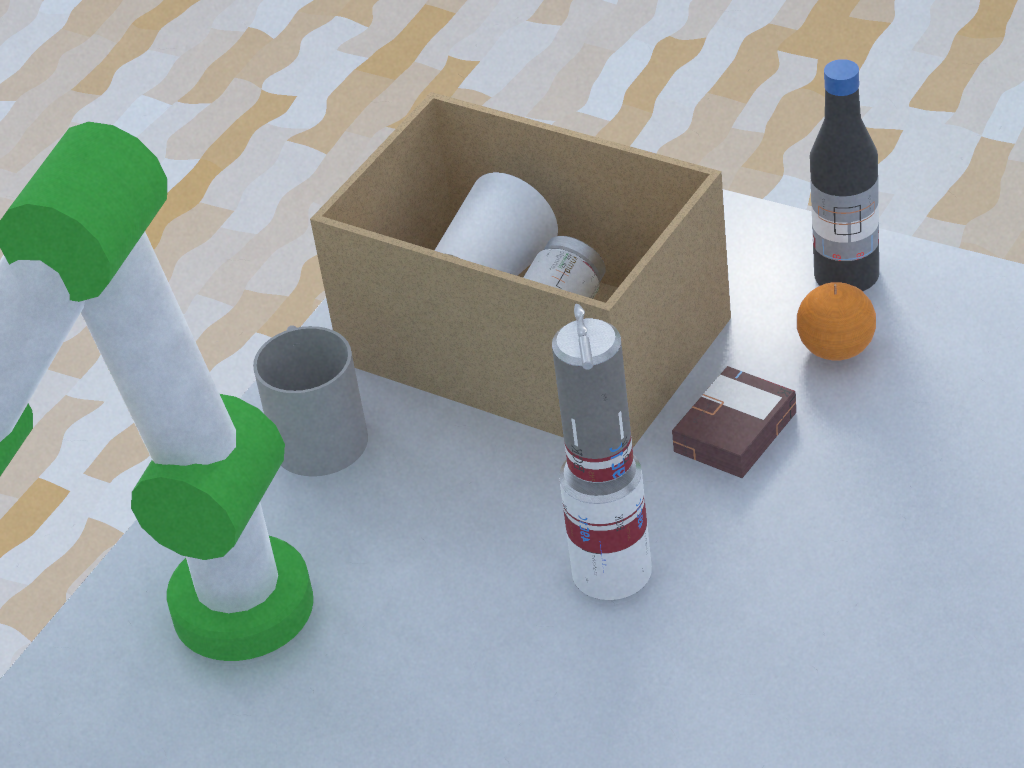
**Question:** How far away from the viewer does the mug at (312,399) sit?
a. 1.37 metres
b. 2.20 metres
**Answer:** b

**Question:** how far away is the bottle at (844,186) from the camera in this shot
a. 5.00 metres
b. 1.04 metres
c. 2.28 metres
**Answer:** c

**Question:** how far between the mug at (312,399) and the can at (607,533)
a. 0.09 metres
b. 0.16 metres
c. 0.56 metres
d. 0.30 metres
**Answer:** d

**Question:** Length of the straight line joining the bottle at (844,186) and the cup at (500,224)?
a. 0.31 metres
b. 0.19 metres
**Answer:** a

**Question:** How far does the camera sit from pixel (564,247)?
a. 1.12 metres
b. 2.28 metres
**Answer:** b

